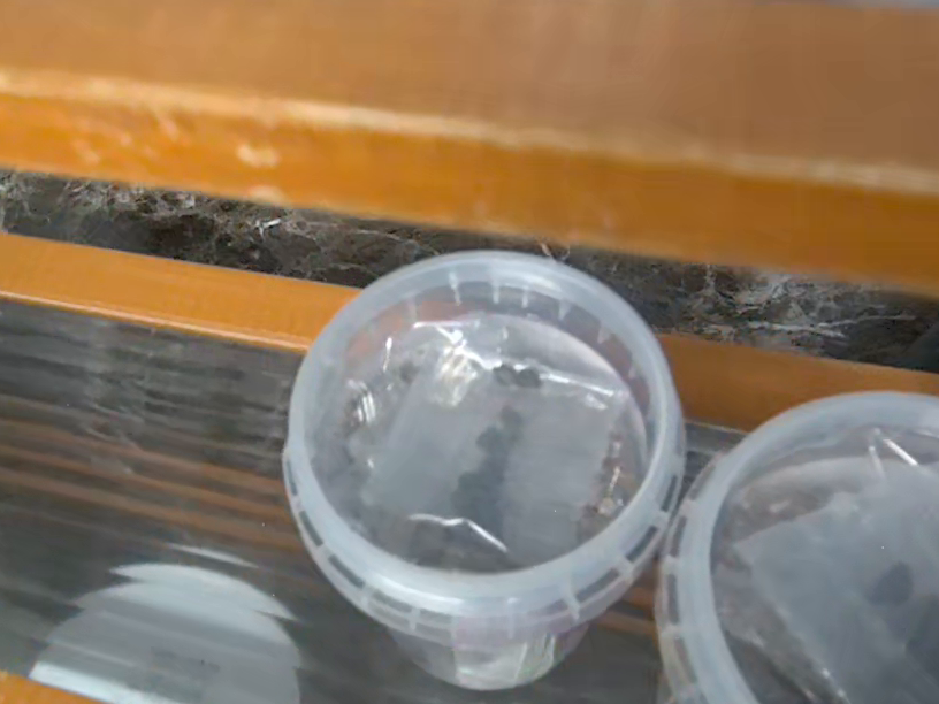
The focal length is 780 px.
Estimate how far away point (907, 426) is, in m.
0.123
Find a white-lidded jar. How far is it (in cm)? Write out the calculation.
Pixel: (487, 413)
Edges: (350, 599), (619, 298)
Span in the image = √((619 - 350)² + (599 - 298)²) = 404 px
True span ≈ 6.9 cm
Depth = focal length × true span / span in the image = 780 × 6.9 / 404 = 13.3 cm
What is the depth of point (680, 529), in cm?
12.1
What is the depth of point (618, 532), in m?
0.120
